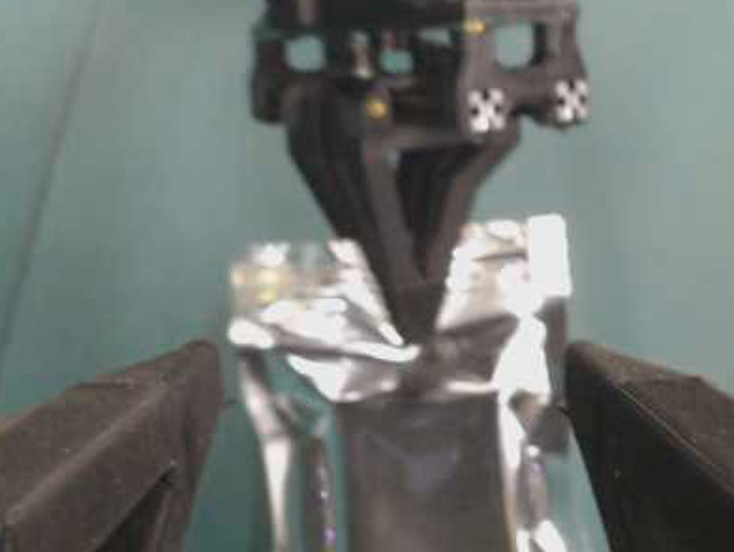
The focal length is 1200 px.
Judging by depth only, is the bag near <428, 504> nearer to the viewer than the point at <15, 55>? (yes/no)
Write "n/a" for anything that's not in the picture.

yes

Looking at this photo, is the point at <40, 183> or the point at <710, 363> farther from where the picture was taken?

the point at <40, 183>

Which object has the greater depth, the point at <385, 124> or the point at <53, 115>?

the point at <53, 115>

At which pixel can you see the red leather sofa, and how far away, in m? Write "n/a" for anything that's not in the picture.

n/a

